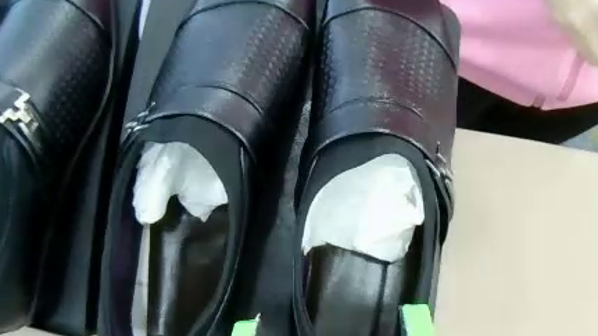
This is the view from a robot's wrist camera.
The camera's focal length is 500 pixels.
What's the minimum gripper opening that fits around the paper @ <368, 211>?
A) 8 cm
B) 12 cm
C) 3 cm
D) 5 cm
D
